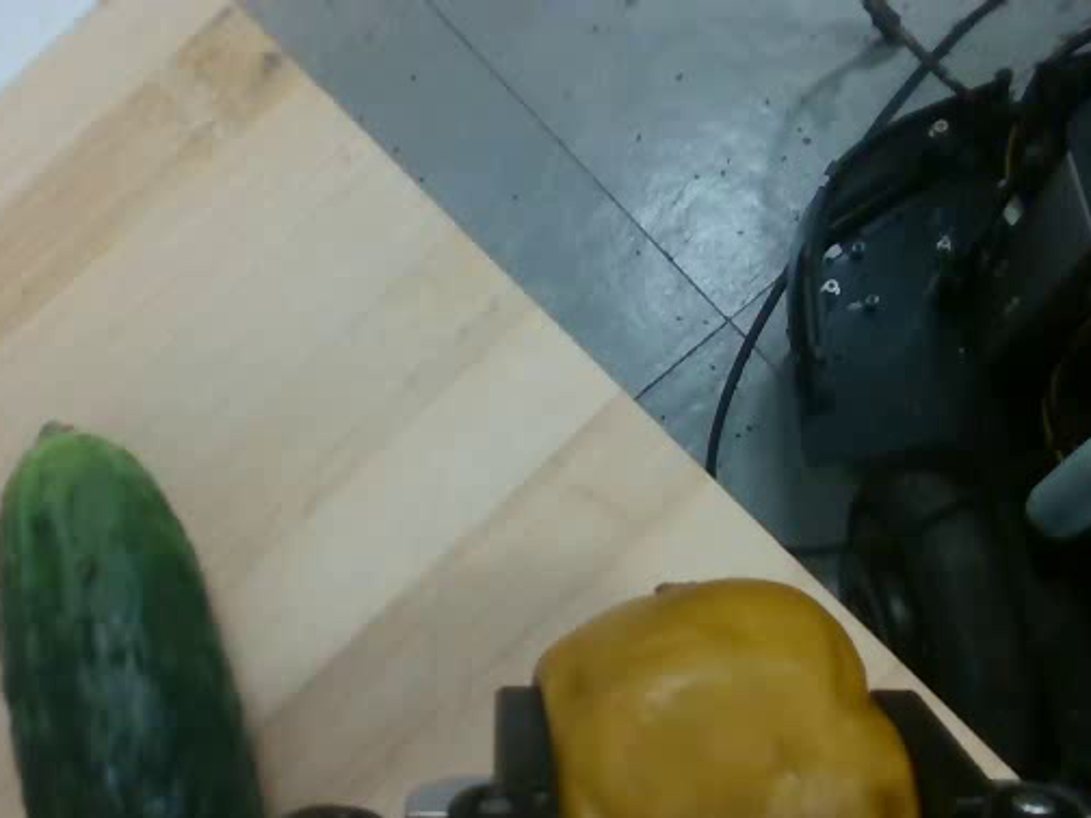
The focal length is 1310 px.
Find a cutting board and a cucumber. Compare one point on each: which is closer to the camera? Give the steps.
Cutting board: at (159, 254), depth ≈ 27.5 cm
Cucumber: at (130, 745), depth ≈ 22.3 cm
Compare the depths: 22.3 < 27.5
Answer: cucumber
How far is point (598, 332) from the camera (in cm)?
101.7
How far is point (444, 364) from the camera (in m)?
0.266
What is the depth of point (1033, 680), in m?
0.720
